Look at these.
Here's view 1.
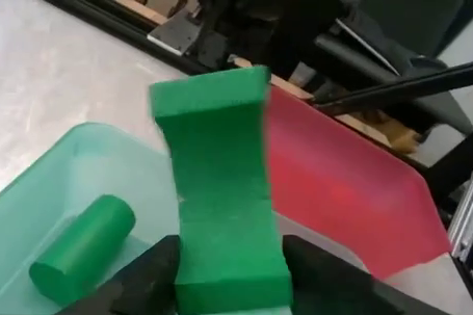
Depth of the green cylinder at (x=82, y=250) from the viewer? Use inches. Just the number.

6.7

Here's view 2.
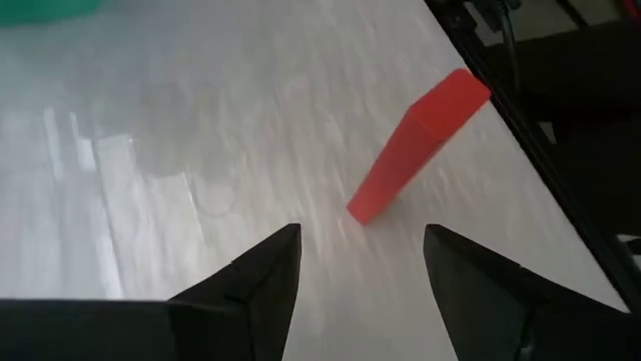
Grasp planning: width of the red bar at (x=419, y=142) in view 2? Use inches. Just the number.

0.6

